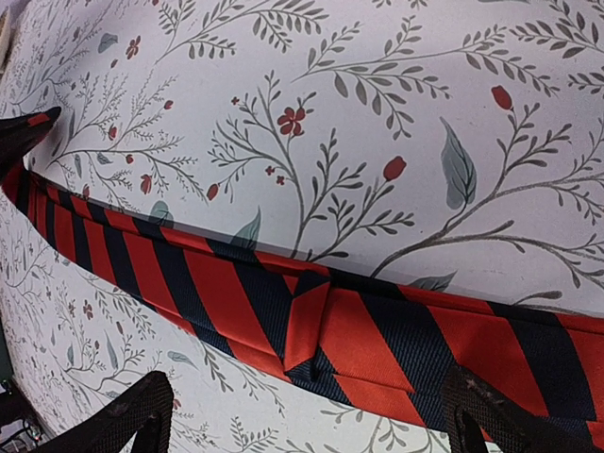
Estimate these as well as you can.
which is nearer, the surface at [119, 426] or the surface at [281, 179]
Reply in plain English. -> Looking at the surface at [119, 426] and the surface at [281, 179], the camera sits closer to the surface at [119, 426].
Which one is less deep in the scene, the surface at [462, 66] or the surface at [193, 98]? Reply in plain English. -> Out of the surface at [462, 66] and the surface at [193, 98], closest to the camera is the surface at [462, 66].
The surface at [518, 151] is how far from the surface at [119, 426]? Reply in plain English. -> As the crow flies, the surface at [119, 426] to the surface at [518, 151] is 149 millimeters.
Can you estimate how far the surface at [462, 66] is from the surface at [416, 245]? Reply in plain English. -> The estimated distance from the surface at [462, 66] to the surface at [416, 245] is 71 millimeters.
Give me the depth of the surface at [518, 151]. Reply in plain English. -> Relative to the camera, the surface at [518, 151] sits at a depth of 96 millimeters.
